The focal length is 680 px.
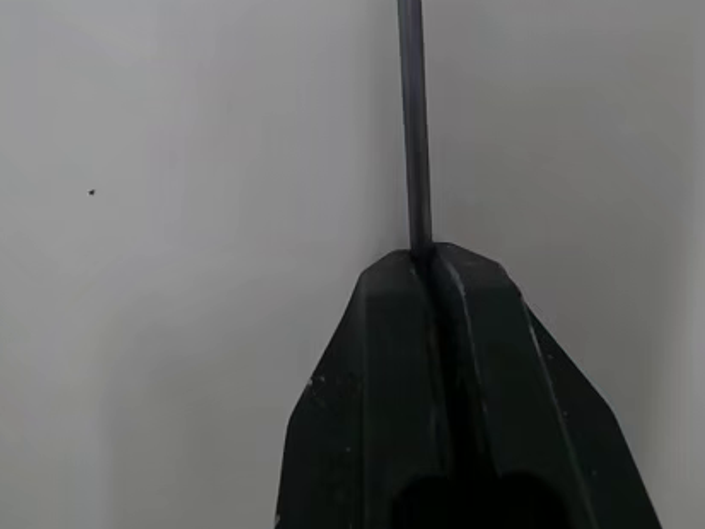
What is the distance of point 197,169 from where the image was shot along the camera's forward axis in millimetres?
101

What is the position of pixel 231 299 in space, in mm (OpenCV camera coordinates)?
(-19, 5, 105)

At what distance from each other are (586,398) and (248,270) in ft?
0.179

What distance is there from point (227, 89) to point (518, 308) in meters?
0.054

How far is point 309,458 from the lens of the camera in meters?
0.064

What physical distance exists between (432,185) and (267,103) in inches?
1.09

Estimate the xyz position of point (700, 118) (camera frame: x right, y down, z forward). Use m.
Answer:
(0.055, -0.023, 0.104)

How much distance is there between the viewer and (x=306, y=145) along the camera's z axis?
0.100m

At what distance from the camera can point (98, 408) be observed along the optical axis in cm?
10.8

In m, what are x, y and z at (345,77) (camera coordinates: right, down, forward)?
(-0.001, -0.028, 0.097)

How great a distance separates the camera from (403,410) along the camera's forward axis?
0.212 feet

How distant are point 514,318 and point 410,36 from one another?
45mm

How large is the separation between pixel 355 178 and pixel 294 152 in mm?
10

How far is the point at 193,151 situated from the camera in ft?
0.330

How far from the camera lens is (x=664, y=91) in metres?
0.102

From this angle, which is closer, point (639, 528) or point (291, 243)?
point (639, 528)

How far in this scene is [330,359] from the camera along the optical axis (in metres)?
0.074

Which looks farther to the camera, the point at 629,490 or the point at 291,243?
the point at 291,243

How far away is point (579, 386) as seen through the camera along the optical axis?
69mm

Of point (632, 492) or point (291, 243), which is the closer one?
point (632, 492)
